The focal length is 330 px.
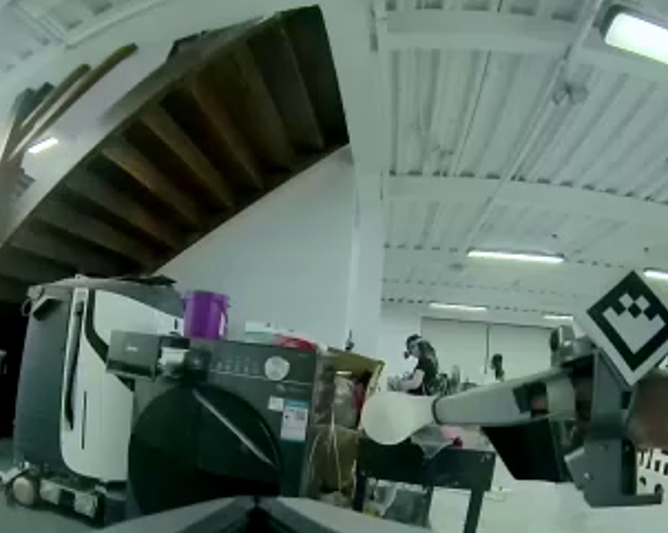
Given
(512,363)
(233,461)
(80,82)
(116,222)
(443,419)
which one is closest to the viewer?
(443,419)

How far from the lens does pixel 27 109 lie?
5.078 feet

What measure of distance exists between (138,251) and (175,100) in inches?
50.35

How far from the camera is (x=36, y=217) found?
146.6 cm

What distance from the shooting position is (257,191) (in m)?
2.595

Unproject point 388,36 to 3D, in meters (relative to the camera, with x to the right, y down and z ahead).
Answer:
(0.315, -1.167, 1.626)

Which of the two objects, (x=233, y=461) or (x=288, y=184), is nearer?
(x=233, y=461)

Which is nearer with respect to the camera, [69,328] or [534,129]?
[69,328]

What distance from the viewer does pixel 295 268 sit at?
2.509 metres

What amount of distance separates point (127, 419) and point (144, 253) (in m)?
1.751

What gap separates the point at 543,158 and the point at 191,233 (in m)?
2.964

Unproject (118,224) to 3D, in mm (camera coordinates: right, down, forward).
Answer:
(-1510, -357, 2085)

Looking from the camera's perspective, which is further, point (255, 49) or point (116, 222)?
point (116, 222)

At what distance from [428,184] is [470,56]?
1425mm

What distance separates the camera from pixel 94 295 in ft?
3.701

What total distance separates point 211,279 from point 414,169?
2073 mm

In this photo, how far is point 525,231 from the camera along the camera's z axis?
3.963 meters

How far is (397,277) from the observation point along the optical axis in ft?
14.944

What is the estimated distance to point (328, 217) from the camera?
8.550 feet

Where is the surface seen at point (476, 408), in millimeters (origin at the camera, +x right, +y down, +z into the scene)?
(114, 104, 243)

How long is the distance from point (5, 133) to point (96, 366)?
1732 mm

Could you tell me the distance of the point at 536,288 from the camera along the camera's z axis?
449.8 centimetres

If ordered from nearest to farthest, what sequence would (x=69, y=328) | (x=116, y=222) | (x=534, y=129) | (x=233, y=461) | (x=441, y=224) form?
(x=233, y=461)
(x=69, y=328)
(x=116, y=222)
(x=534, y=129)
(x=441, y=224)
